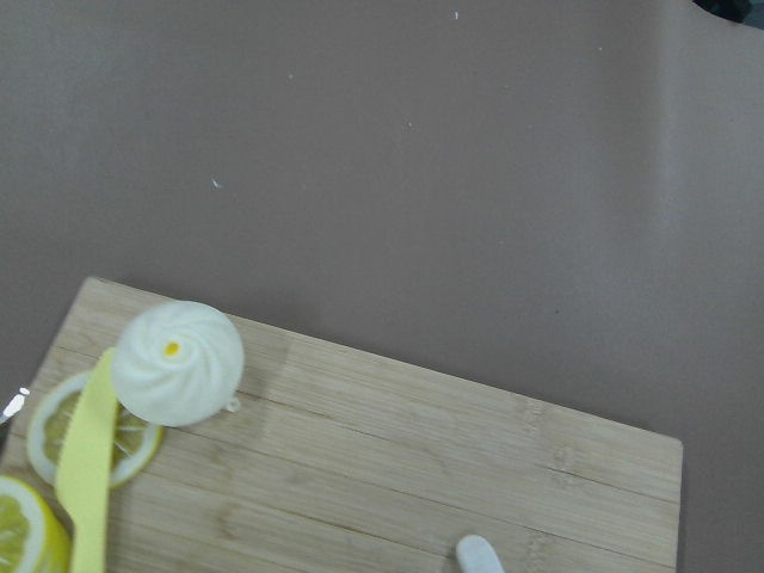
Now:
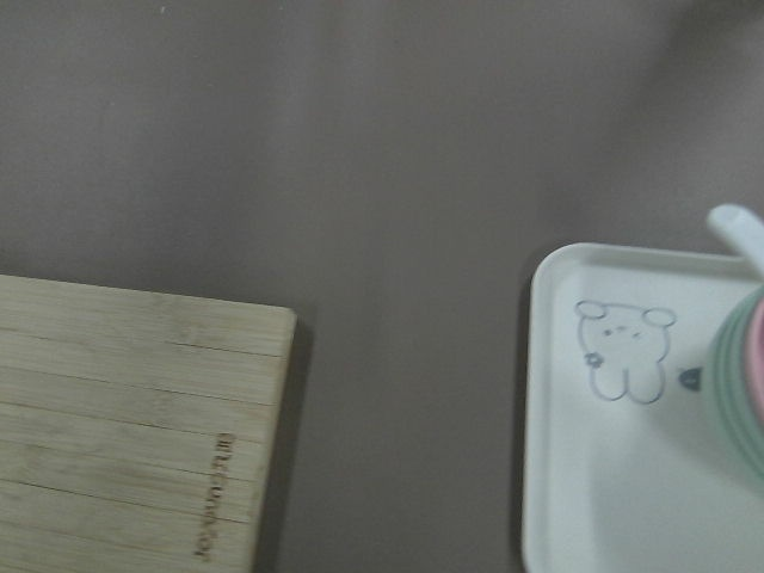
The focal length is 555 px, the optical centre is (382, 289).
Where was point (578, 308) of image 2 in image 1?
out of view
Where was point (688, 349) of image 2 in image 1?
out of view
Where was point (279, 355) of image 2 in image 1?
[676, 501]
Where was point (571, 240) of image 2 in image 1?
out of view
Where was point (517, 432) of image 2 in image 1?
out of view
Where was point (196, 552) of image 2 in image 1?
out of view
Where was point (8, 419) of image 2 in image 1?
[336, 547]
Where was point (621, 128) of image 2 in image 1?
out of view
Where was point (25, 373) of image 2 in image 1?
[354, 481]
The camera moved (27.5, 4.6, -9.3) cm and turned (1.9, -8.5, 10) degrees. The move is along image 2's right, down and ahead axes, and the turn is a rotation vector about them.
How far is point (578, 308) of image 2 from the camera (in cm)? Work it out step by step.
In image 1: out of view, so can't triangulate
Estimated depth ≈ 35.2 cm
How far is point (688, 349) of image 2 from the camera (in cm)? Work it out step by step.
In image 1: out of view, so can't triangulate
Estimated depth ≈ 33.6 cm
